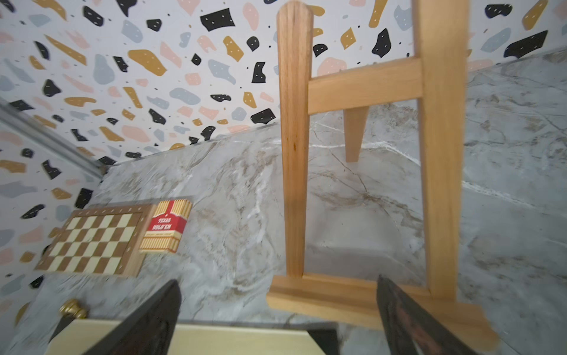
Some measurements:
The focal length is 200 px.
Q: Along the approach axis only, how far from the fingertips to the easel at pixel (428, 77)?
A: Something like 6.6 centimetres.
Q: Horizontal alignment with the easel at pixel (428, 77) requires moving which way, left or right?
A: Should be right.
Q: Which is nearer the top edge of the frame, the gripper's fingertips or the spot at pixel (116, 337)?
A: The gripper's fingertips are closer to the top edge than the spot at pixel (116, 337).
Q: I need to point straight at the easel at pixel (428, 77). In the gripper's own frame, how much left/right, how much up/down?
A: Shift 8.6 centimetres right and 8.4 centimetres up.
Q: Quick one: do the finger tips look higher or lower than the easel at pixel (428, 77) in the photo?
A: The finger tips are lower in the photo.
